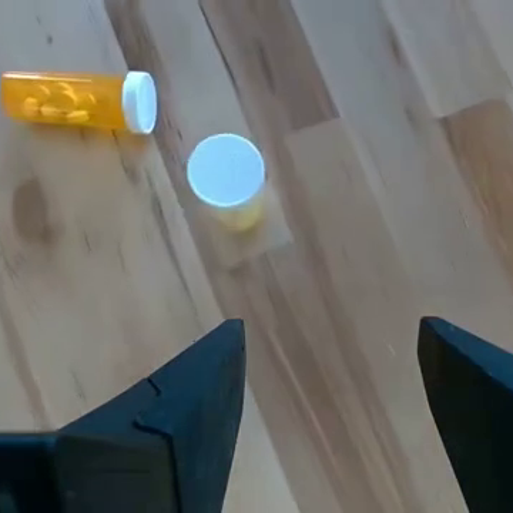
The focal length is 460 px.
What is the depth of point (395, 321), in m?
0.22
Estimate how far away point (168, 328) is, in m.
0.21
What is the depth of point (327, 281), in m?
0.22
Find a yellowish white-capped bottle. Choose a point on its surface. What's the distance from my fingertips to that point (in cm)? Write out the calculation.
Where the fingertips would meet: pixel (339, 335), depth: about 10.9 cm
Yellowish white-capped bottle: pixel (225, 174), depth: about 15.7 cm
Forward = object depth - fingertip depth = 15.7 - 10.9 = 4.8 cm
Right of the fingertips: about -3.4 cm
Down from the fingertips: about -4.6 cm
Total distance = sqrt(forward^2 + right^2 + down^2) = sqrt(4.8^2 + (-3.4)^2 + (-4.6)^2) = 7.5 cm
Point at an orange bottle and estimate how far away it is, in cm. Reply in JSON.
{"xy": [64, 99], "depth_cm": 20.4}
